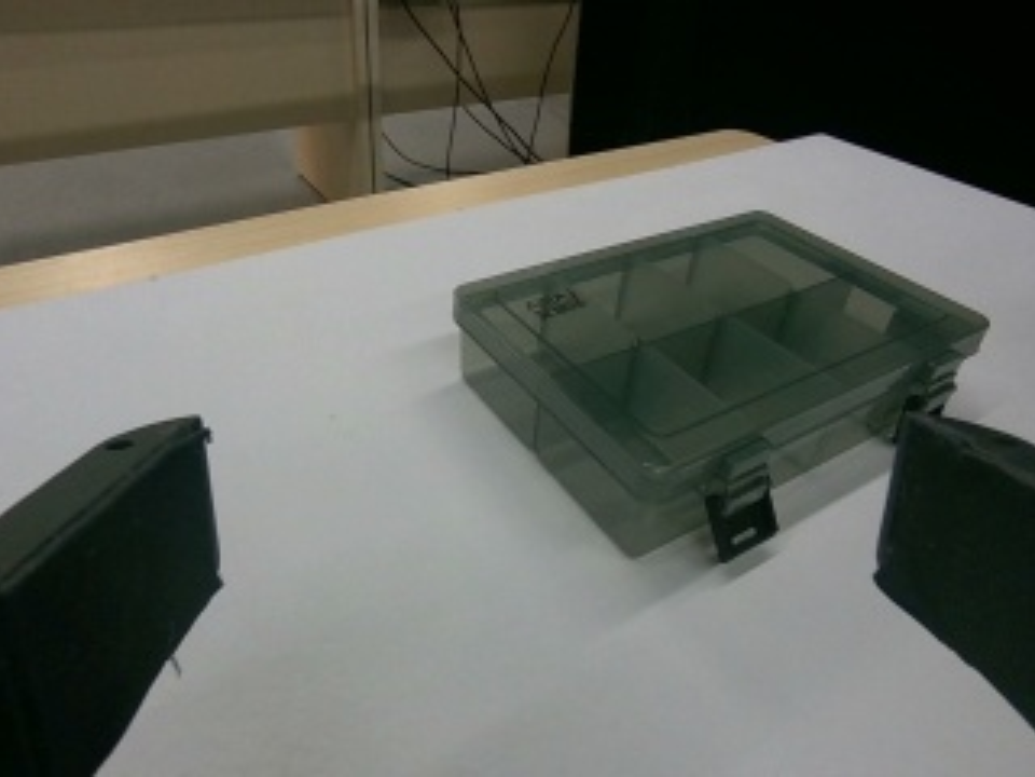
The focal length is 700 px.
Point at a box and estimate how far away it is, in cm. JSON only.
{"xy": [722, 367], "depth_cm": 30.8}
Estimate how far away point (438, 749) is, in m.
0.192
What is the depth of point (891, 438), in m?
0.304
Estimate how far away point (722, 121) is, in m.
1.357
